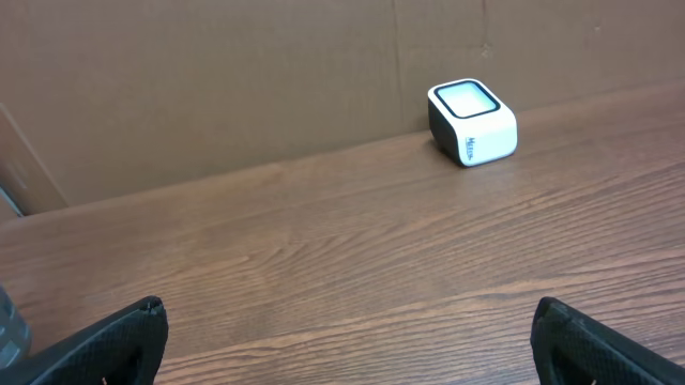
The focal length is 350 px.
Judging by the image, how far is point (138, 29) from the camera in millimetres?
513

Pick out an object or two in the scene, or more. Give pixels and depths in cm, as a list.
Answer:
- brown cardboard wall [268,87]: 57.2 cm

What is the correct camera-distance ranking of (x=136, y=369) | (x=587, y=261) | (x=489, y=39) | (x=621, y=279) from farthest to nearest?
(x=489, y=39), (x=587, y=261), (x=621, y=279), (x=136, y=369)

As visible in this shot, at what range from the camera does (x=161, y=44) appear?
1.723ft

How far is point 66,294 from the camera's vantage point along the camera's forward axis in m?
0.404

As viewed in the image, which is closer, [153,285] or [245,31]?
[153,285]

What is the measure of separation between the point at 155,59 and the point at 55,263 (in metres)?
0.327

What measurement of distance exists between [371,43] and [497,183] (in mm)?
295

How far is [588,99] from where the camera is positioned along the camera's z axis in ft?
2.012

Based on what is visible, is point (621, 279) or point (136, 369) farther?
point (621, 279)

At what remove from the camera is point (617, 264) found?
29.9cm

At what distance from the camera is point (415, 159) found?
1.753 feet

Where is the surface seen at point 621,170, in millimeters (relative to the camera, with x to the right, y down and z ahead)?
(336, -28, 416)

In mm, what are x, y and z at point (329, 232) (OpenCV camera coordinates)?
(-17, 47, 416)

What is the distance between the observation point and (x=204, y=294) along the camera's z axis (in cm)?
36.1

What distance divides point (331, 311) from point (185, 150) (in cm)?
44.1

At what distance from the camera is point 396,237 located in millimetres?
386

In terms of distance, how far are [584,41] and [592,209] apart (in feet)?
1.248
